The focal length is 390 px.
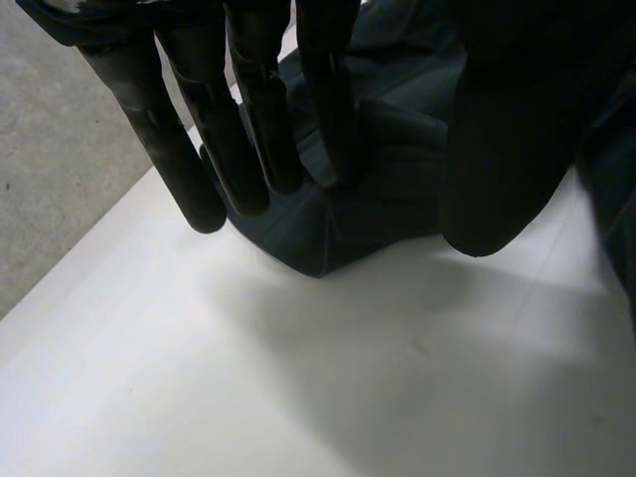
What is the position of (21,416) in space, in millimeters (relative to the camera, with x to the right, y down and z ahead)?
(-197, 116, 256)

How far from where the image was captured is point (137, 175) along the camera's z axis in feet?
1.798

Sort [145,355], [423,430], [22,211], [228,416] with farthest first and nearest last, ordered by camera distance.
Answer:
[22,211] > [145,355] > [228,416] > [423,430]

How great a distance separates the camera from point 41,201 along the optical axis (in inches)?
19.07

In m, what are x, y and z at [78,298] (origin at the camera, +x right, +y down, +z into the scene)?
(-0.219, 0.052, 0.352)

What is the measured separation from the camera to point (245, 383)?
161 mm

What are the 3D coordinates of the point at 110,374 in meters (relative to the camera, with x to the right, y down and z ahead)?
(-0.121, 0.077, 0.225)

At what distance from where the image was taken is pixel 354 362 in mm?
141

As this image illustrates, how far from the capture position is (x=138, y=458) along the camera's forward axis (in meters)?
0.166

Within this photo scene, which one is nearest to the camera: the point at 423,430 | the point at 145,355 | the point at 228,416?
the point at 423,430

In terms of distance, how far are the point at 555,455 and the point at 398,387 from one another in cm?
4.5

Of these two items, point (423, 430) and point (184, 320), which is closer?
point (423, 430)

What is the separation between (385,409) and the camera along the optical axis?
0.122 metres

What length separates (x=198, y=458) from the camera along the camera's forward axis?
14.8cm

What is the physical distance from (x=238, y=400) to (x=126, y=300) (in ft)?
0.553

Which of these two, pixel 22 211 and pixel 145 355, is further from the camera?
pixel 22 211

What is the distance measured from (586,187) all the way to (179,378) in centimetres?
19.3

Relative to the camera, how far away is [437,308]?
0.461 feet

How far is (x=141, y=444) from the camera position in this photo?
0.170 m

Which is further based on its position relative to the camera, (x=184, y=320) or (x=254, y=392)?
(x=184, y=320)

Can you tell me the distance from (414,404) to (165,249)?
0.805 ft

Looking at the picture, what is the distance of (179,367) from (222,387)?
0.038 m
